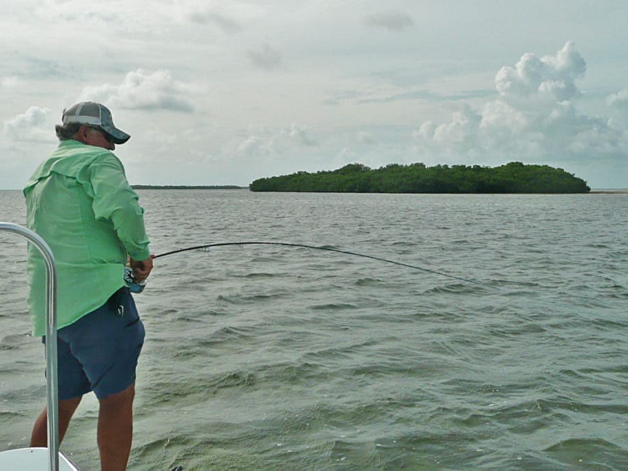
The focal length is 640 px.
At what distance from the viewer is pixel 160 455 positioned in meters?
4.49

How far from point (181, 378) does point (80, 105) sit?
11.8ft

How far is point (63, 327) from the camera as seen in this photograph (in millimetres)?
2915

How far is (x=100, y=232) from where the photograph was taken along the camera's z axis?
9.71 ft

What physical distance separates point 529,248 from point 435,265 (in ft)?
19.9

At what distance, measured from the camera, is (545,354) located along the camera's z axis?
7.01 m

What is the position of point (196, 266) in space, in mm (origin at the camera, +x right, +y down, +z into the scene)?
(-2742, 727, 15047)

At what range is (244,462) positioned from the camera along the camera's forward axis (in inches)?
172

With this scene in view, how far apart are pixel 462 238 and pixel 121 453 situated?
71.5 ft

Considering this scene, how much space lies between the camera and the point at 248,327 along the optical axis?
324 inches

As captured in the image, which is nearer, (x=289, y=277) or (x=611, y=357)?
(x=611, y=357)

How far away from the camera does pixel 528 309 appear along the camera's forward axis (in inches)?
378

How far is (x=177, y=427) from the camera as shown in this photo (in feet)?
16.3

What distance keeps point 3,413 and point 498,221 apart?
35649 mm

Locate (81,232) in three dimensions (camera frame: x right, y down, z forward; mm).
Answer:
(-1053, -12, 2913)

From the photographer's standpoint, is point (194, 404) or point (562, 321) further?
point (562, 321)

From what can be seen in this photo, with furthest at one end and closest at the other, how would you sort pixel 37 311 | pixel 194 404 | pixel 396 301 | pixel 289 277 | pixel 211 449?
1. pixel 289 277
2. pixel 396 301
3. pixel 194 404
4. pixel 211 449
5. pixel 37 311

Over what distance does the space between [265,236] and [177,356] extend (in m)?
17.8

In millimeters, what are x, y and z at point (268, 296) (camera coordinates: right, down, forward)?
(-743, 1002, 10506)

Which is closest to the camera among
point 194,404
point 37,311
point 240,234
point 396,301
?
point 37,311

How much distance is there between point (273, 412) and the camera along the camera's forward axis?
5.29 metres

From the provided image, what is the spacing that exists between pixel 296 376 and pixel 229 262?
972cm

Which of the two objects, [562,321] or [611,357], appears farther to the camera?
[562,321]
